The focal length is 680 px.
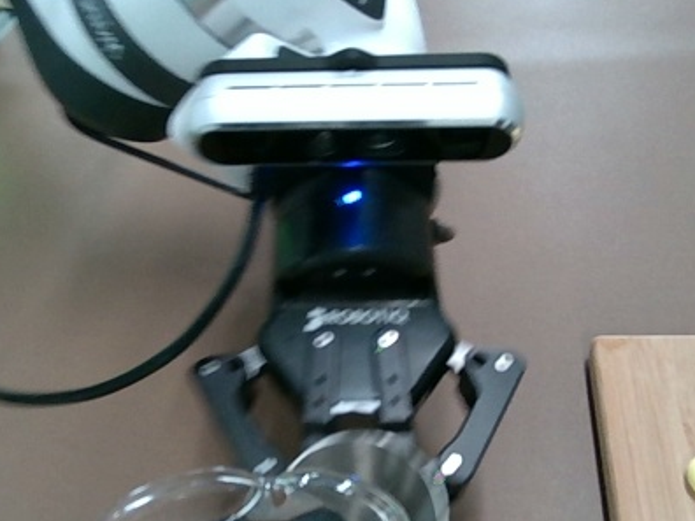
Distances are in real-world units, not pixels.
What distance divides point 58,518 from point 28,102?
0.451m

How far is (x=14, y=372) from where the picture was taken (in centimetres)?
42.4

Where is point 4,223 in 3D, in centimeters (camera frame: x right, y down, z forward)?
(-27.3, -2.9, 53.2)

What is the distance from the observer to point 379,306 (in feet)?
0.820

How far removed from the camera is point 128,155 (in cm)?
56.8

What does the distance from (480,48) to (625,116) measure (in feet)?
0.484

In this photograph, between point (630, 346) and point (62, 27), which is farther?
point (630, 346)

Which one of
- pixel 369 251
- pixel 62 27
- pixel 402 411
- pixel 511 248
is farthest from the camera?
pixel 511 248

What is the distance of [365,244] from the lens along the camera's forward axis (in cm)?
23.9

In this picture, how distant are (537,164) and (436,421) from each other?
0.216 meters

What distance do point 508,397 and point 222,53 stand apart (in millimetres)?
169

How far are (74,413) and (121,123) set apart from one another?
190 millimetres

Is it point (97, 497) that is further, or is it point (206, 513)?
point (97, 497)

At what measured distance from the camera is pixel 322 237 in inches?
9.64

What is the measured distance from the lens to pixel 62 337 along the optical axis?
1.442ft

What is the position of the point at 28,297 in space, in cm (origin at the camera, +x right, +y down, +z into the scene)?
(-22.5, 2.6, 47.1)

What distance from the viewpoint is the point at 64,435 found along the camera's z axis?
385 mm

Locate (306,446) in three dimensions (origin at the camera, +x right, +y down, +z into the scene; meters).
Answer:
(-0.013, 0.060, 0.216)

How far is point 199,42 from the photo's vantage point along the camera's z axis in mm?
266

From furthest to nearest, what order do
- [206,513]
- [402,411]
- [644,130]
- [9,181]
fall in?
[9,181], [644,130], [402,411], [206,513]

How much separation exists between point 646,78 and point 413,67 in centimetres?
37.3

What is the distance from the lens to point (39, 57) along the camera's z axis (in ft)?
0.947
